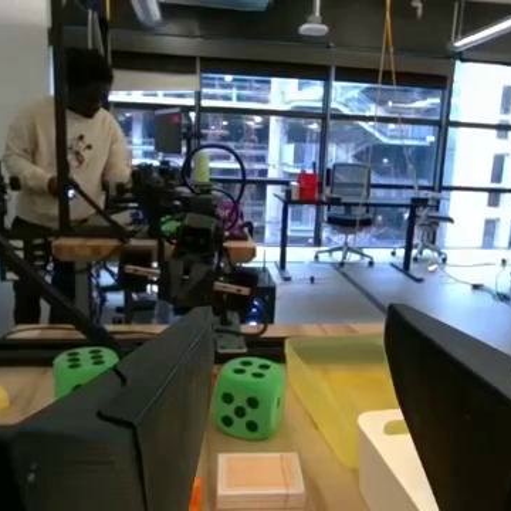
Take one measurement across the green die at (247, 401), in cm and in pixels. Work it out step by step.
True span: about 9.9 cm
Edges: (242, 437), (255, 358)
Span in the image = sqrt((255 - 242)^2 + (437 - 358)^2) = 80 px
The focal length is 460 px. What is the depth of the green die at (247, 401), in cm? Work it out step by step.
Distance from the camera = focal length * true span / span in the image = 460 * 9.9 / 80 = 56.9 cm
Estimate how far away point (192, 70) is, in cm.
430.8
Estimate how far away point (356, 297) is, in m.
3.834
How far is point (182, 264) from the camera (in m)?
0.606
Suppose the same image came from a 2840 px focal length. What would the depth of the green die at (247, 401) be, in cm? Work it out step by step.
Distance from the camera = focal length * true span / span in the image = 2840 * 9.9 / 80 = 351.4 cm
